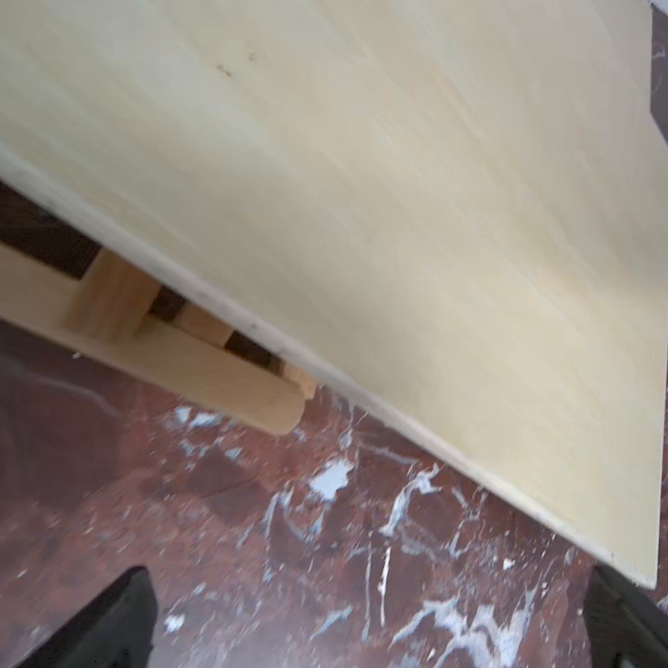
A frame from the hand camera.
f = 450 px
The wooden strip at (x=16, y=282) - right of the hand or not? Yes or no?
no
How far away along the pointing direction is the wooden strip at (x=16, y=282) from the gripper fingertips, in centimeters?
about 6.5 centimetres
Work out how far the pale wooden board at (x=347, y=126) is from the camera's viewpoint. [centimeters]
about 14.8 centimetres
Determine the lateral and vertical displacement of the end effector required to align it with the pale wooden board at (x=347, y=126) in the gripper frame. [centimeters]
left by 0.7 centimetres, up by 7.7 centimetres
In the wrist camera, up or down from the end effector centerline, how far is the wooden strip at (x=16, y=282), in centimeters?
up by 3.9 centimetres
